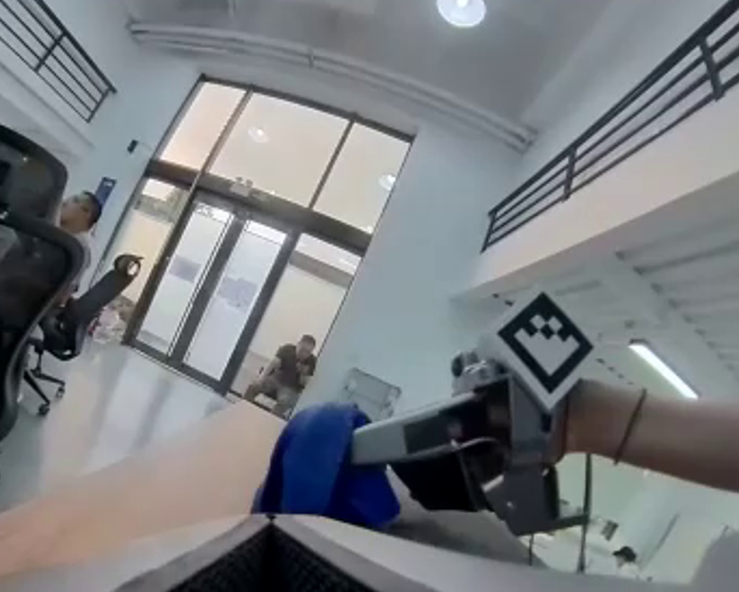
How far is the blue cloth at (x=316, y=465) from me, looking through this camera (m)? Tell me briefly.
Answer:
Along the camera's viewing axis, the blue cloth at (x=316, y=465) is 0.189 m out.
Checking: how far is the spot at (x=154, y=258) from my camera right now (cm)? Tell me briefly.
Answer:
The spot at (x=154, y=258) is at a depth of 404.0 cm.
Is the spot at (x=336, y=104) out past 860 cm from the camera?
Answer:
No
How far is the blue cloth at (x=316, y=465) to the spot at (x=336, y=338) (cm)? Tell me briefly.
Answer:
Going straight from the blue cloth at (x=316, y=465) to the spot at (x=336, y=338) covers 383.5 cm.
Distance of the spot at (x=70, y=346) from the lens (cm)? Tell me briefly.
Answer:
Looking through the camera, the spot at (x=70, y=346) is about 139.0 cm away.
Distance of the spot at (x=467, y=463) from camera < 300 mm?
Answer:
Yes
